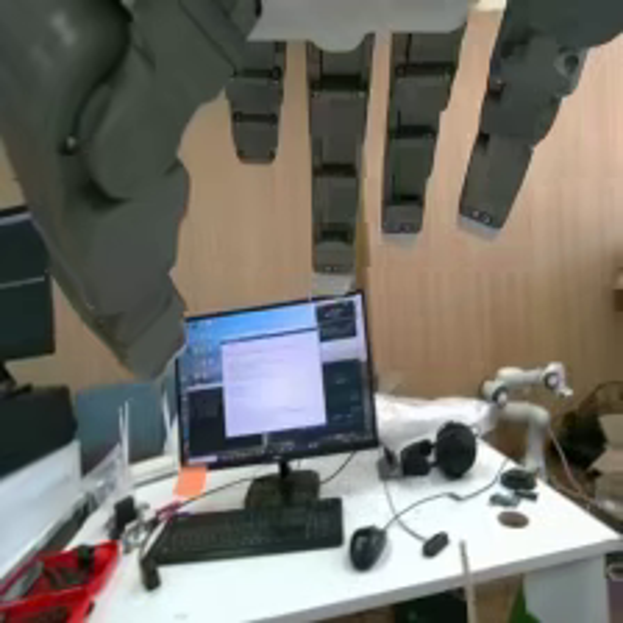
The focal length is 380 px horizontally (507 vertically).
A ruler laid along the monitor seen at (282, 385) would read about 531 millimetres.
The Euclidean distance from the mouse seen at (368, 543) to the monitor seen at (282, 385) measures 408 millimetres.
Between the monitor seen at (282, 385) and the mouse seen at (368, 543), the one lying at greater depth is the monitor.
